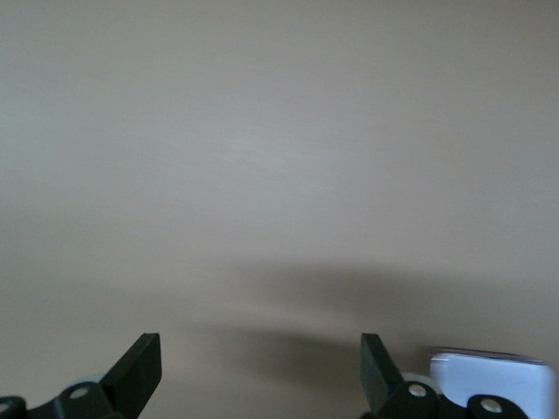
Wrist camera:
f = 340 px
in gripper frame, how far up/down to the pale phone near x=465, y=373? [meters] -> 0.06m down
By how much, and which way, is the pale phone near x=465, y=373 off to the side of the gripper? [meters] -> 0.15m right
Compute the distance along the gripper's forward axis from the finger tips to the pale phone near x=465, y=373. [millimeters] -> Roughly 81mm
